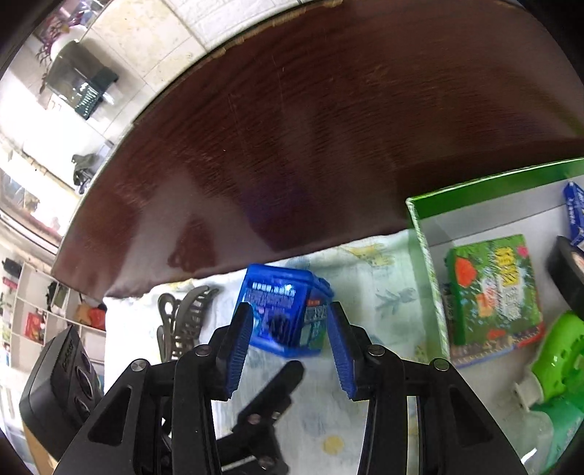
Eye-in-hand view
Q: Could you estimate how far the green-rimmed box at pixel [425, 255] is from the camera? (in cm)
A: approx. 9.1 centimeters
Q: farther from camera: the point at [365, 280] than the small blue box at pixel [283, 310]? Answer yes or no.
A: yes
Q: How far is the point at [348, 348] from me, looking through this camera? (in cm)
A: approx. 7.7 centimeters
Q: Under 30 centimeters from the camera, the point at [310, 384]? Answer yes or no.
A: yes
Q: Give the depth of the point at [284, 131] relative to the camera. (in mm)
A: approx. 87 millimeters
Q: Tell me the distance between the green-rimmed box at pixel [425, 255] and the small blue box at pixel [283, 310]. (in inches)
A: approx. 3.4 inches
